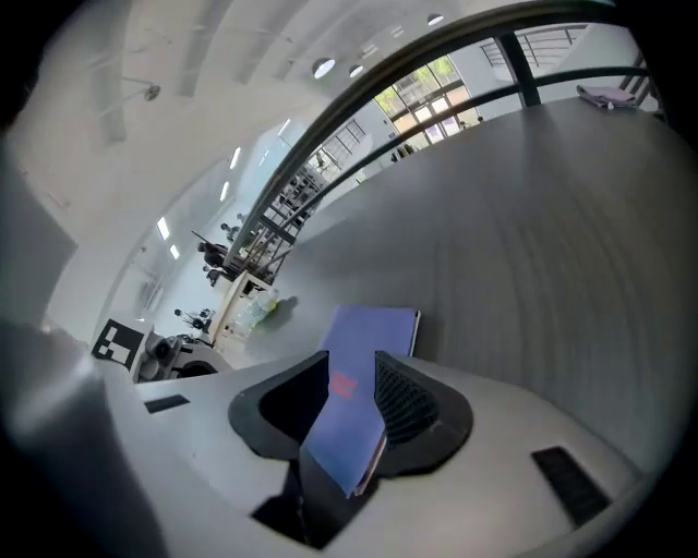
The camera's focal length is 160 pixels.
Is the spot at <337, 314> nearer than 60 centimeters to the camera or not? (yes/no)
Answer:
Yes.
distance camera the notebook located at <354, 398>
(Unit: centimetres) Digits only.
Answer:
16.1
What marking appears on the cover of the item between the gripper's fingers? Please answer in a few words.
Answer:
A small reddish printed marking
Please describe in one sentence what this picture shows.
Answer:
A wide-angle view from a gripper shows its dark fingers around a bluish-purple notebook on a grey surface, with a metal railing and a bright, white-walled interior beyond.
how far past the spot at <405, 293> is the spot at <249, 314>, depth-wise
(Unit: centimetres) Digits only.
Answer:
26.0
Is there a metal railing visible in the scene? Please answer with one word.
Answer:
Yes
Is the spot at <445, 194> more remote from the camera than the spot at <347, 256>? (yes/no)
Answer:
No.
